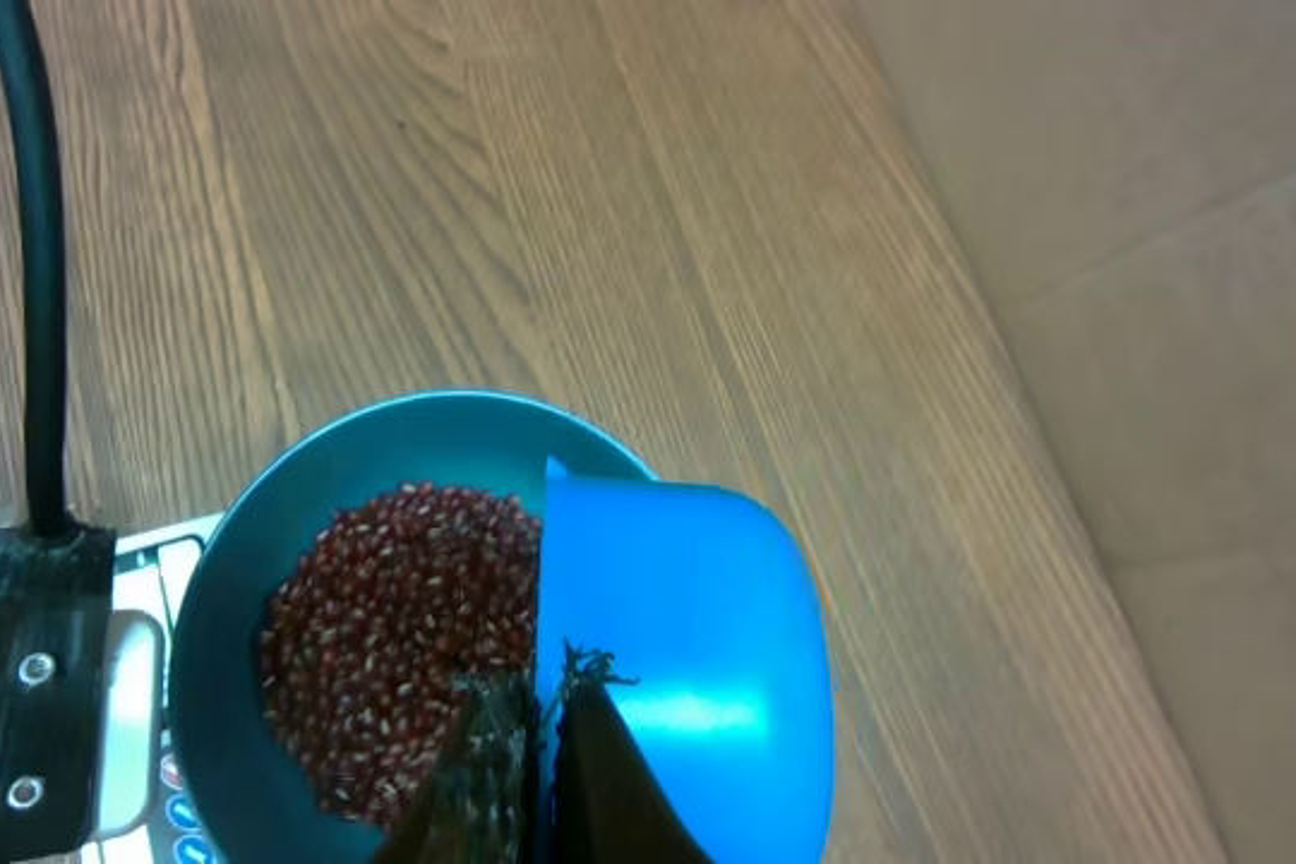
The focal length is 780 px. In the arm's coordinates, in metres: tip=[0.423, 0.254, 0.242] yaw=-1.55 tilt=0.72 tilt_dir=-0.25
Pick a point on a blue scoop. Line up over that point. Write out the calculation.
Blue scoop: pixel (699, 649)
Spot straight below the gripper: (436, 662)
Gap right in the picture ≈ 0.018 m
Gap up in the picture ≈ 0.009 m
Picture right, in the arm's axes = (cos(yaw), sin(yaw)) = (cos(-1.55), sin(-1.55)) = (0.021, -1.000)
Picture up, in the arm's axes = (-sin(yaw), cos(yaw)) = (1.000, 0.021)
Move = gap right × picture right + gap up × picture up = 0.018 × (0.021, -1.000) + 0.009 × (1.000, 0.021) = (0.009, -0.018) m
Target = tip + move = (0.423, 0.254) + (0.009, -0.018) = (0.432, 0.236) m
Length of the move = √(0.009² + (-0.018)²) = 0.02012 m
Already lined up (within 0.02 m)? 0.02012 ≥ 0.02, so no
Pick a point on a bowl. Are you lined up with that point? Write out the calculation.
Bowl: pixel (258, 565)
Spot straight below the gripper: (436, 662)
Gap right in the picture ≈ -0.061 m
Gap up in the picture ≈ 0.031 m
Picture right, in the arm's axes = (cos(yaw), sin(yaw)) = (cos(-1.55), sin(-1.55)) = (0.021, -1.000)
Picture up, in the arm's axes = (-sin(yaw), cos(yaw)) = (1.000, 0.021)
Move = gap right × picture right + gap up × picture up = -0.061 × (0.021, -1.000) + 0.031 × (1.000, 0.021) = (0.030, 0.062) m
Target = tip + move = (0.423, 0.254) + (0.030, 0.062) = (0.453, 0.316) m
Length of the move = √(0.030² + 0.062²) = 0.069 m
Lined up (within 0.02 m)? 0.069 ≥ 0.02, so no
